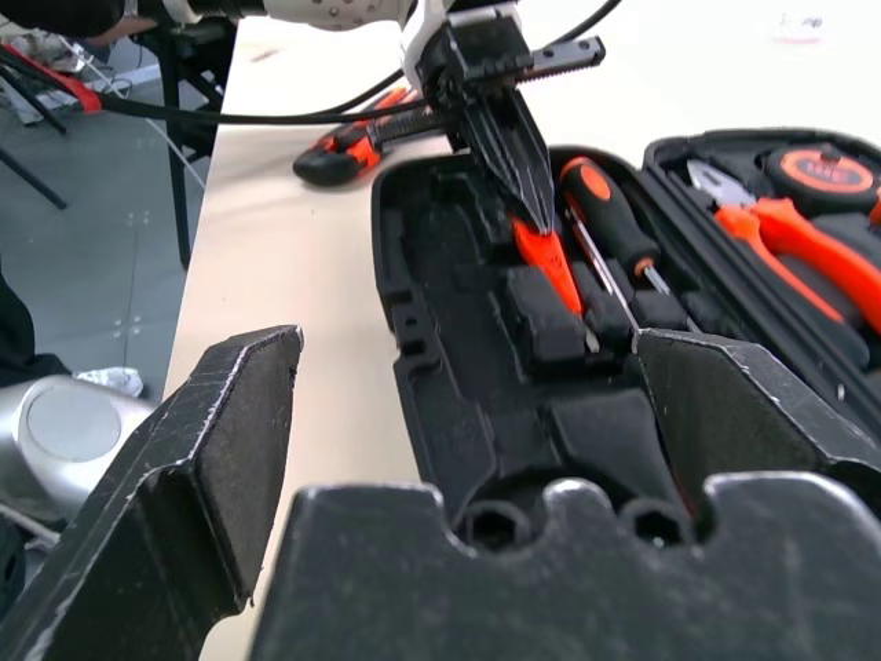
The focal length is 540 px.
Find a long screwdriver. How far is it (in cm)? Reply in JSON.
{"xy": [592, 193], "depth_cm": 26.9}
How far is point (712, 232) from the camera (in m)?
0.246
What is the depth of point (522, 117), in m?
0.262
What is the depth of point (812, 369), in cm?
19.5
